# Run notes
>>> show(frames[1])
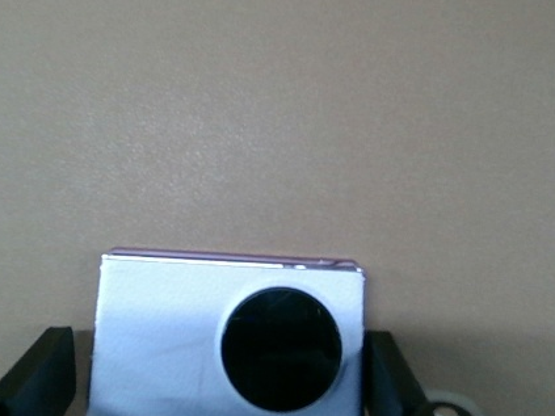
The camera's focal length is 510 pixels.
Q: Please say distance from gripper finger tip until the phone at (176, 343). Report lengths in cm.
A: 2.5
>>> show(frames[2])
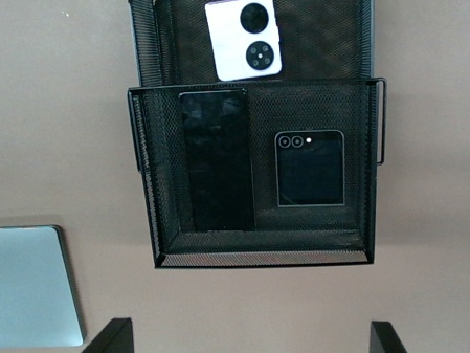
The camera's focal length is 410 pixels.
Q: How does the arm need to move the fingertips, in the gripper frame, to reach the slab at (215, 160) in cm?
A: left 5.9 / up 5.2 / forward 28.5
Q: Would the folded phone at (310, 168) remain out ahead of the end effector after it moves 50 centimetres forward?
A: No.
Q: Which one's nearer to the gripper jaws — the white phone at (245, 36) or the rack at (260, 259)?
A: rack
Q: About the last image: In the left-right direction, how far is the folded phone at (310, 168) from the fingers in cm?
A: right 4.3
